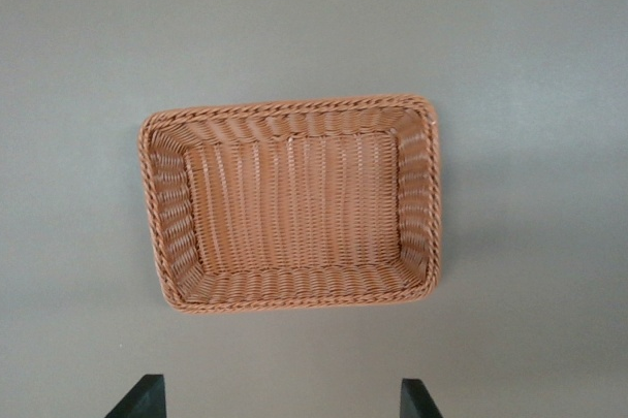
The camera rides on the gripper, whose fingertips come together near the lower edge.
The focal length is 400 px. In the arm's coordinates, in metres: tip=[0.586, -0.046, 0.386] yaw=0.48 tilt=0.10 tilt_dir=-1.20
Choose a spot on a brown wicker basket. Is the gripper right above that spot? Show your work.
Brown wicker basket: at (286, 203)
Going straight down, the gripper lands at: (304, 243)
Gap right in the image ≈ -0.023 m
Gap up in the image ≈ 0.054 m
Image right, in the arm's axes = (cos(yaw), sin(yaw)) = (cos(0.48), sin(0.48)) = (0.887, 0.462)
Image up, in the arm's axes = (-sin(yaw), cos(yaw)) = (-0.462, 0.887)
Move = gap right · image right + gap up · image up = -0.023 · (0.887, 0.462) + 0.054 · (-0.462, 0.887) = (-0.045, 0.037) m
Goal = tip + move = (0.586, -0.046) + (-0.045, 0.037) = (0.541, -0.009) m
Distance to move = √((-0.045)² + 0.037²) = 0.058 m
Lined up (within 0.02 m)? 0.058 ≥ 0.02, so no
